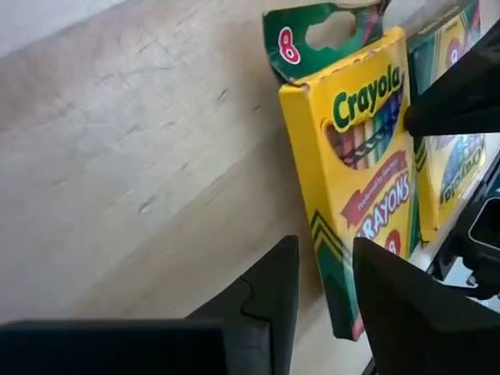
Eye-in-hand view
(1) As viewed from the wrist camera, by how much is the box near column 345, row 89 above or below the gripper's line?
Solution: up by 0.049 m
(2) Relative to my fingertips, how far to the side is the box near column 345, row 89?
Solution: right by 0.006 m
(3) Distance of the box near column 345, row 89 from the lens?
Solution: 0.108 m
